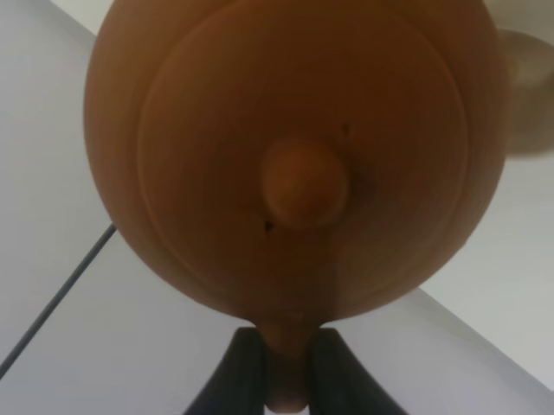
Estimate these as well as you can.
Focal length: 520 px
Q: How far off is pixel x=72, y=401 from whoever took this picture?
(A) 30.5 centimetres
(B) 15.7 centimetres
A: (A)
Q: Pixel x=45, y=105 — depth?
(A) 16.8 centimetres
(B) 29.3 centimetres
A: (B)
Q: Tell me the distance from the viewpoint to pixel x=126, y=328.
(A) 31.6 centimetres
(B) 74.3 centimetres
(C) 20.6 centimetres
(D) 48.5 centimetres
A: (A)
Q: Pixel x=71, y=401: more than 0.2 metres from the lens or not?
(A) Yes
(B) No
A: (A)
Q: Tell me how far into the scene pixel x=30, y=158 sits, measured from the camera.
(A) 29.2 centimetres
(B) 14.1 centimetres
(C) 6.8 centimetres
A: (A)
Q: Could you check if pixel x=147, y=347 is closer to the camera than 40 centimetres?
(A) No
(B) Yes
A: (B)
